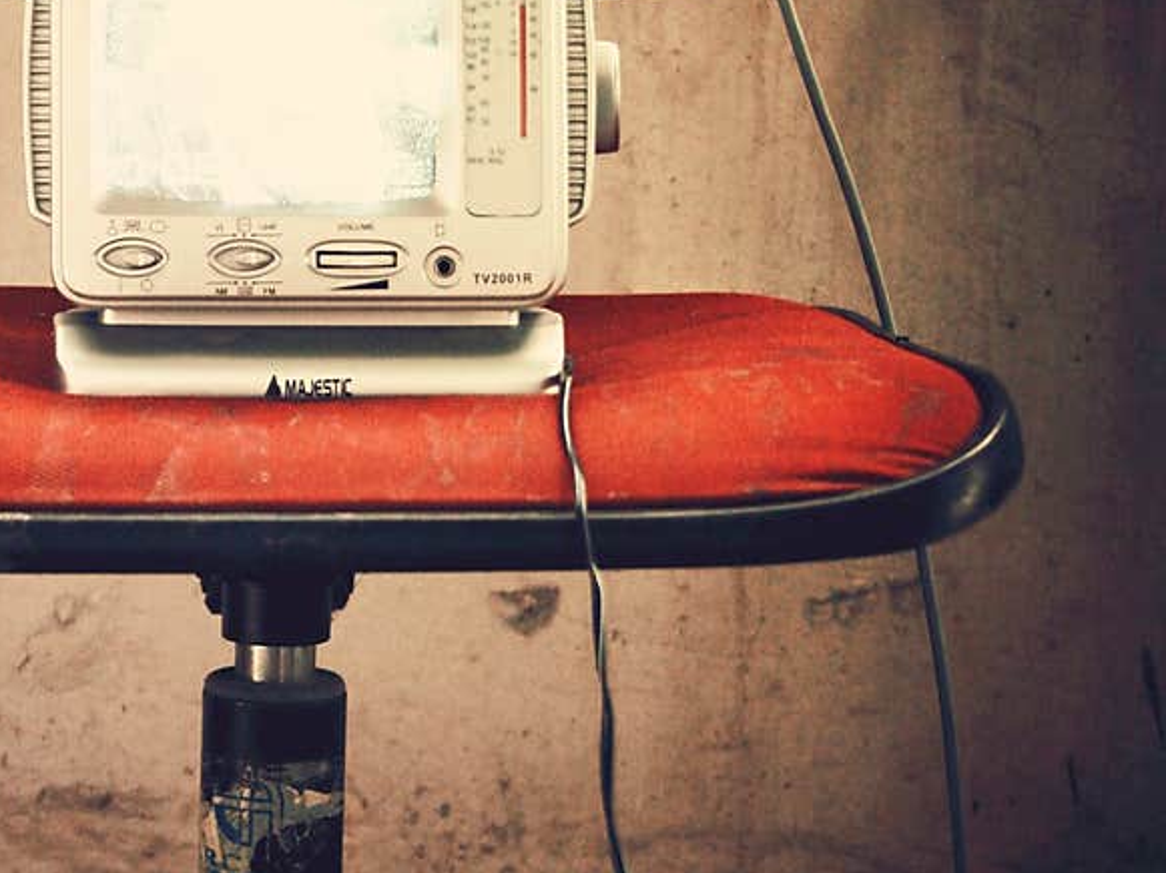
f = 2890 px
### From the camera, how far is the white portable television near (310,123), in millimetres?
835 mm.

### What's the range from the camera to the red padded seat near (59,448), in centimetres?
77.3 cm.

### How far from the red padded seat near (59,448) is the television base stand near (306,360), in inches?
3.5 in.

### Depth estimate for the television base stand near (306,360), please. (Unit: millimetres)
829 mm.

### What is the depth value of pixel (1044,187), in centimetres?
139.0 cm.

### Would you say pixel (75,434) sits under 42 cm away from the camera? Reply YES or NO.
NO.

